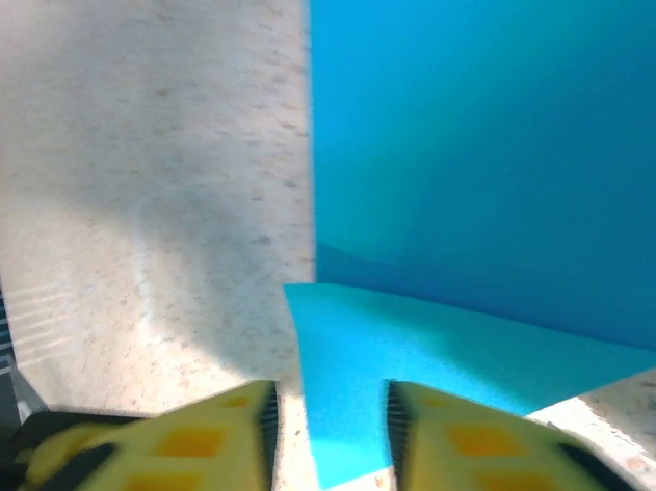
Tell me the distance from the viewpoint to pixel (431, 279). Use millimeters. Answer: Its depth is about 113 millimeters.
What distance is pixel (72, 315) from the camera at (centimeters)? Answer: It's roughly 34.4 centimeters from the lens.
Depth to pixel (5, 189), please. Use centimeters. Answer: It's 41.6 centimeters away.
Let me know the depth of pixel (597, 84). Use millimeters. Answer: That's 81 millimeters.
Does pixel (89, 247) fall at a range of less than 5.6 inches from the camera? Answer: no
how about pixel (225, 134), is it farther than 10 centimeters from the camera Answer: yes
